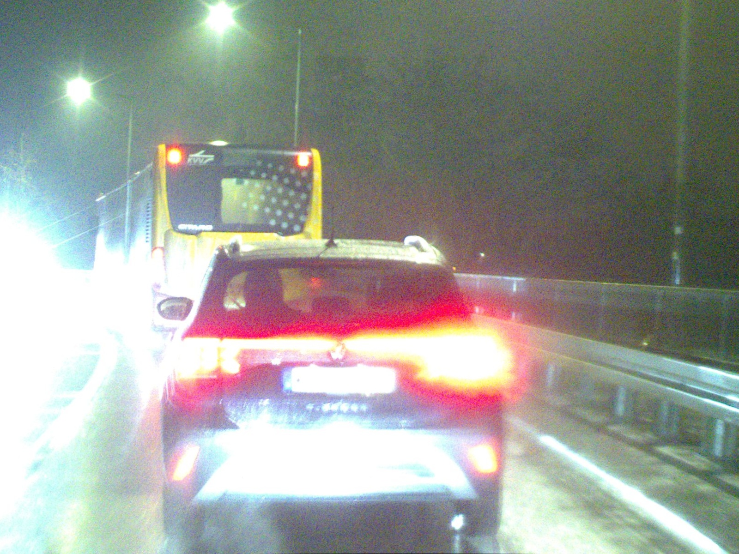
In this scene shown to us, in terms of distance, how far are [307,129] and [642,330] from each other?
16.1 m

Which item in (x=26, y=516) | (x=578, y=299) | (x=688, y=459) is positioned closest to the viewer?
(x=26, y=516)

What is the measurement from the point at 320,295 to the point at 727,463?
14.3ft

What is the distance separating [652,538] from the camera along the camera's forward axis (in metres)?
8.32

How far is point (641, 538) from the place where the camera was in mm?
8314

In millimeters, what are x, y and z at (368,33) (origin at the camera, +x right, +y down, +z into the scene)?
(-2, -1084, 7074)

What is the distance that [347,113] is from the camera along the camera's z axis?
7091 mm

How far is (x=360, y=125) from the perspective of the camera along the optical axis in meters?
7.08

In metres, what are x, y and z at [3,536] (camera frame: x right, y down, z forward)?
(-1.94, 1.36, 8.41)

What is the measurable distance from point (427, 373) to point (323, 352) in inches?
18.8

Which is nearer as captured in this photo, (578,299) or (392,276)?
(392,276)

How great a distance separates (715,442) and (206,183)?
13.1 meters

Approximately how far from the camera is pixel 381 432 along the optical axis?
702 cm

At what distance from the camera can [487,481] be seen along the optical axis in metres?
6.99

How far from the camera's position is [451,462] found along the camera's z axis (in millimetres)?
7043

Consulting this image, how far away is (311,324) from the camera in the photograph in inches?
280

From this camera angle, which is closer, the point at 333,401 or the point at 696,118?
the point at 333,401

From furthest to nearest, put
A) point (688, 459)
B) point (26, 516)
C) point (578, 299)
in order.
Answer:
point (578, 299), point (688, 459), point (26, 516)

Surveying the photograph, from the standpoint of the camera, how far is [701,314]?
20.2 meters

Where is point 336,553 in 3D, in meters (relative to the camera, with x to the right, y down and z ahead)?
(-0.15, 1.21, 6.98)

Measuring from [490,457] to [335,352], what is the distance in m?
0.85

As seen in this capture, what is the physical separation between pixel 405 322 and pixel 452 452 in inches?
24.2
